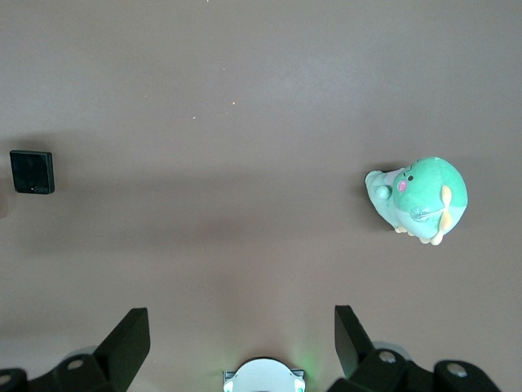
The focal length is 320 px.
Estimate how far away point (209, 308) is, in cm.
69.6
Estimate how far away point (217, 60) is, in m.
0.571
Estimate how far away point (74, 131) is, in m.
0.607
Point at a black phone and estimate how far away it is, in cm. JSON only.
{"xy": [33, 177], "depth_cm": 61.4}
